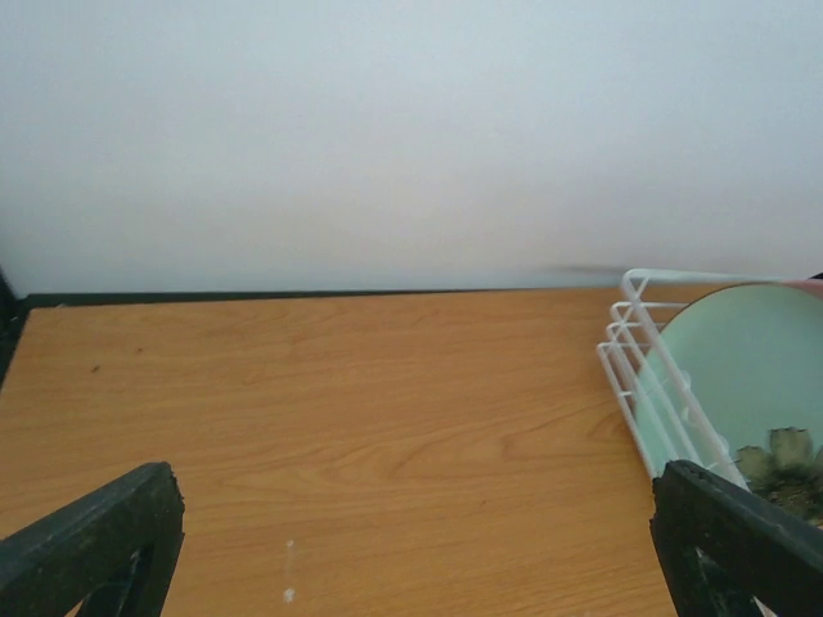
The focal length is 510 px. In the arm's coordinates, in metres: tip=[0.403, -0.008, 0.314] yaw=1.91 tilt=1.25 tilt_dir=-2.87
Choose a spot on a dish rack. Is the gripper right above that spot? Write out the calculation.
Dish rack: pixel (641, 315)
Going straight down, the gripper lands: below the image
Offset right in the image ≈ 0.236 m
Offset up in the image ≈ 0.273 m
Image right, in the arm's axes = (cos(yaw), sin(yaw)) = (cos(1.91), sin(1.91)) = (-0.333, 0.943)
Image up, in the arm's axes = (-sin(yaw), cos(yaw)) = (-0.943, -0.333)
Move = offset right * image right + offset up * image up = 0.236 * (-0.333, 0.943) + 0.273 * (-0.943, -0.333) = (-0.336, 0.132) m
Target = tip + move = (0.403, -0.008) + (-0.336, 0.132) = (0.067, 0.124) m
Distance to move = sqrt((-0.336)^2 + 0.132^2) = 0.361 m
Lined up (within 0.02 m)? 0.361 >= 0.02, so no
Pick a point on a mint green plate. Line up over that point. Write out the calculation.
Mint green plate: pixel (747, 343)
Going straight down, the gripper lands: below the image
Offset right in the image ≈ 0.318 m
Offset up in the image ≈ 0.242 m
Image right, in the arm's axes = (cos(yaw), sin(yaw)) = (cos(1.91), sin(1.91)) = (-0.333, 0.943)
Image up, in the arm's axes = (-sin(yaw), cos(yaw)) = (-0.943, -0.333)
Move = offset right * image right + offset up * image up = 0.318 * (-0.333, 0.943) + 0.242 * (-0.943, -0.333) = (-0.334, 0.219) m
Target = tip + move = (0.403, -0.008) + (-0.334, 0.219) = (0.069, 0.211) m
Distance to move = sqrt((-0.334)^2 + 0.219^2) = 0.399 m
Lined up before moving (within 0.02 m)? 0.399 >= 0.02, so no
